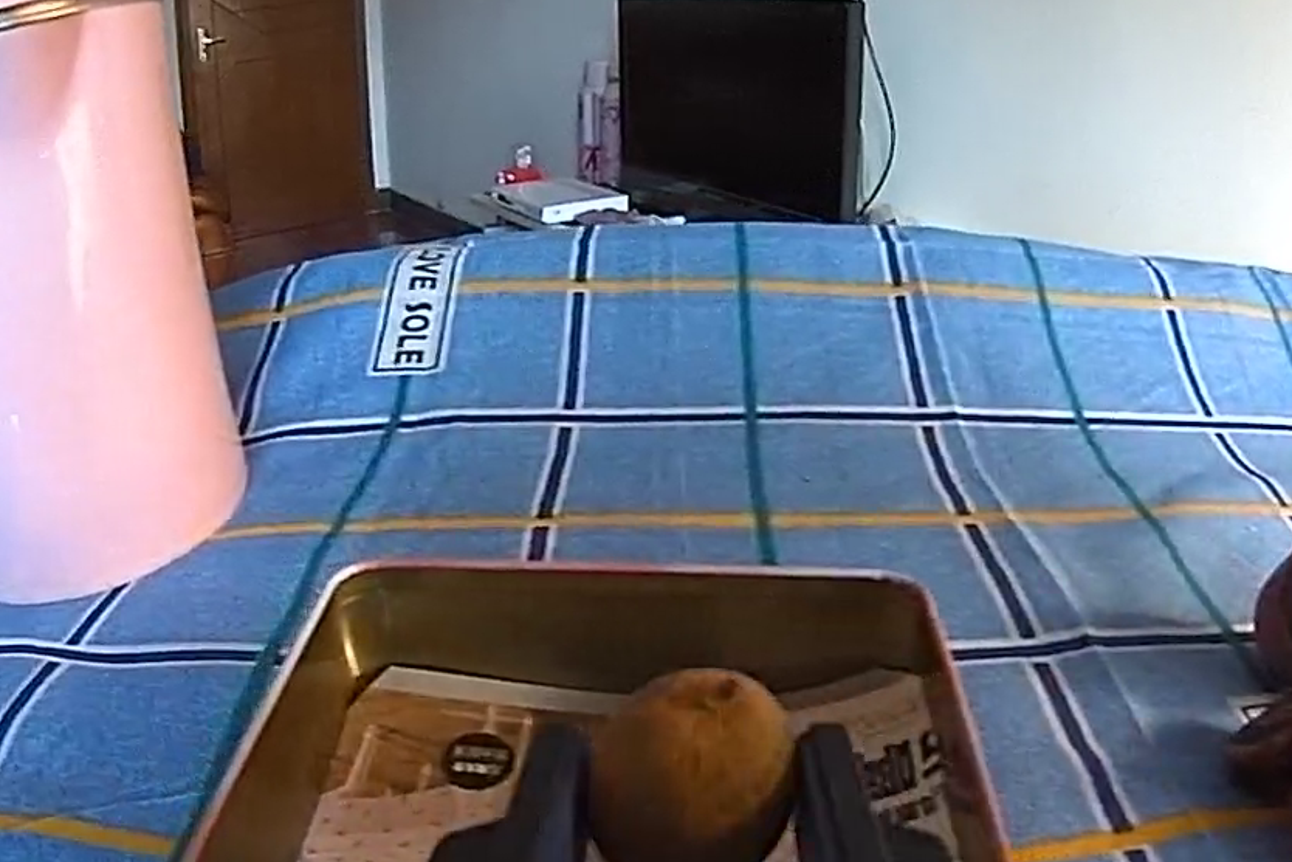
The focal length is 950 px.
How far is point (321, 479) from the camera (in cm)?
36.4
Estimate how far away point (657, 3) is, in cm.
186.1
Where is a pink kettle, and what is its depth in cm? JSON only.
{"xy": [22, 149], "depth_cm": 22.5}
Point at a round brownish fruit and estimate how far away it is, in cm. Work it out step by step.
Position in the image: (685, 793)
Endpoints: (591, 775), (789, 789)
Apparent size = sqrt((789 - 591)^2 + (789 - 775)^2) = 198 px
Real size: about 2.3 cm
Distance from the camera = focal length * real size / apparent size = 950 * 2.3 / 198 = 11.0 cm
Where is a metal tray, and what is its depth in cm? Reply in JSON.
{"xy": [539, 625], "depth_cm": 24.1}
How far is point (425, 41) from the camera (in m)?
3.419
